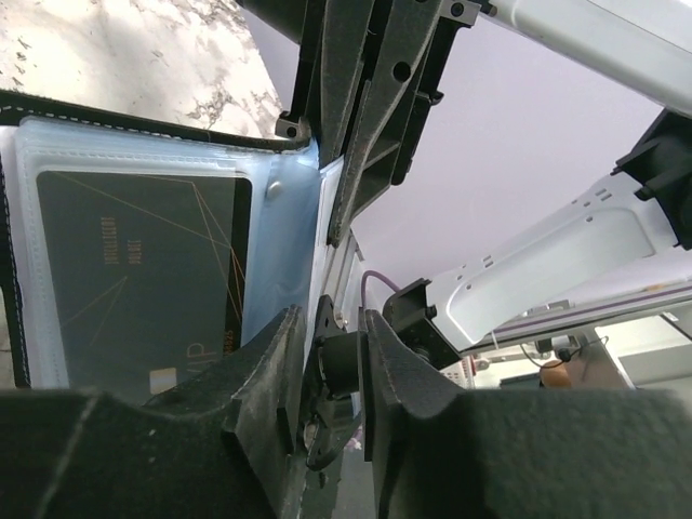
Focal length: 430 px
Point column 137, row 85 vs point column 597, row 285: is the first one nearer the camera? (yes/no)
yes
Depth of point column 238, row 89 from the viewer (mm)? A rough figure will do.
463mm
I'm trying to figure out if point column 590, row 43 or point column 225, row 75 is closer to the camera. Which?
point column 590, row 43
